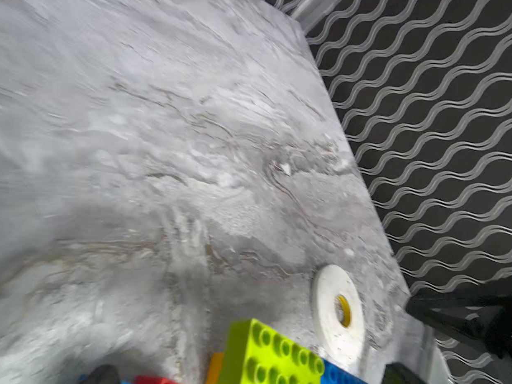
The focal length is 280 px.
**Question:** How far ahead of the fingertips, in the direction they point, is the white tape roll at (337, 314)? Use cm. Just the number.
**Answer:** 22.7

**Question:** The gripper must shift which way to line up with the white tape roll at (337, 314), left or right?
**Answer:** right

